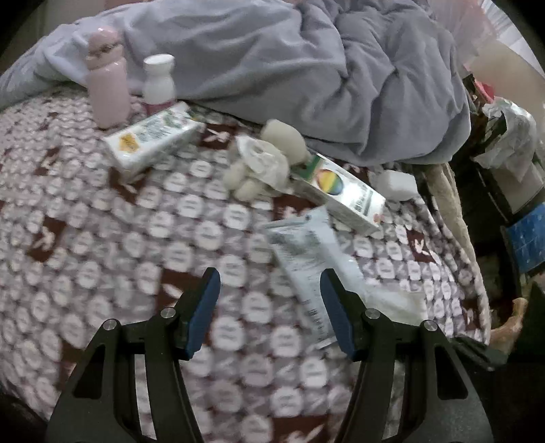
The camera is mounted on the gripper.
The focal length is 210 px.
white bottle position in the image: [158, 81]
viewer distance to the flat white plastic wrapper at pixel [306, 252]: 17.3 centimeters
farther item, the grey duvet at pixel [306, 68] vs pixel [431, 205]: pixel [431, 205]
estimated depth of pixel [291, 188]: 24.0 centimeters
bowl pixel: no bowl visible
